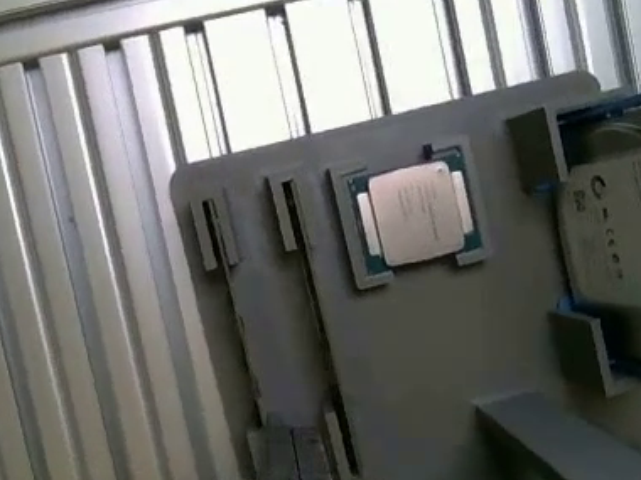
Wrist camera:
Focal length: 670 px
Prompt: How far is the surface at 196,37 located from the gray holder near 454,368? Use mm. It may not be in the frame, in which case answer N/A.
Response: 203

Prompt: Point to a processor. It may not be in the frame, in which case answer N/A.
Response: 412,218

